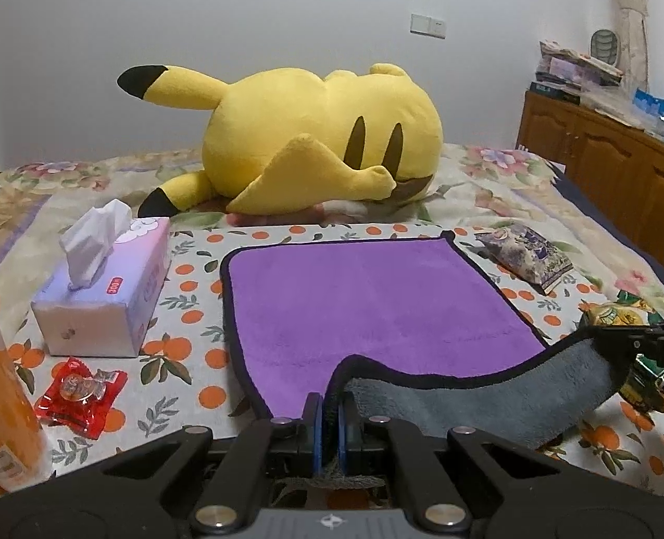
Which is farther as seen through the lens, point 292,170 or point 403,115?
point 403,115

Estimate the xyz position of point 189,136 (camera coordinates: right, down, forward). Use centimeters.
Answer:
(-58.4, -56.4, 146.5)

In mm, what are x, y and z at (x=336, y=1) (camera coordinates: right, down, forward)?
(15, -1101, 1306)

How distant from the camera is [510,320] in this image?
361 mm

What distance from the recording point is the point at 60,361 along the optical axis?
0.851ft

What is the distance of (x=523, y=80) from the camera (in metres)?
1.62

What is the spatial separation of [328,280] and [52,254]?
384 millimetres

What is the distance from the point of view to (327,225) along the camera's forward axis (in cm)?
51.3

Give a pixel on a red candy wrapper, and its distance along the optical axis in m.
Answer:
[79, 395], 0.218 m

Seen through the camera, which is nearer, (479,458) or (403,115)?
(479,458)

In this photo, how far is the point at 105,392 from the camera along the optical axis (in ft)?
0.77

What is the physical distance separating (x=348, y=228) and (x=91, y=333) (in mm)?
345

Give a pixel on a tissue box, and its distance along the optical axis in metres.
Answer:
(106, 299), 0.251 metres

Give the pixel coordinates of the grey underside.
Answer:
(480, 398)

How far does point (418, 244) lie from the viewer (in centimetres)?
48.3

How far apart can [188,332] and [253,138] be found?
30.3 centimetres

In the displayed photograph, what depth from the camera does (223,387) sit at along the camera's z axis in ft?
0.86

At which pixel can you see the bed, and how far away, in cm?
[502,202], 73.0 cm

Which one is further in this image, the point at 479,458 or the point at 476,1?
the point at 476,1

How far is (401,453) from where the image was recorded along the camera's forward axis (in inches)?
3.11

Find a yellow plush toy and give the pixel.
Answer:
(318, 139)

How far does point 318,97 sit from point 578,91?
148.4 centimetres
